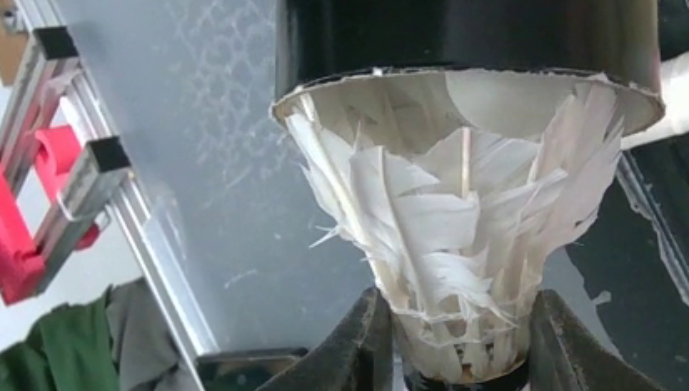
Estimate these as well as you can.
Tell me the distance between the spot at pixel (464, 288) and the white feather shuttlecock located at (457, 231). Reply in plain English.
About 0.5 inches apart.
I'd like the distance from the camera to the white feather shuttlecock located at (457, 231). Reply in plain English.
Around 4.4 inches.
The spot at pixel (132, 126) — depth? Reply in plain English.
Approximately 25.0 inches.
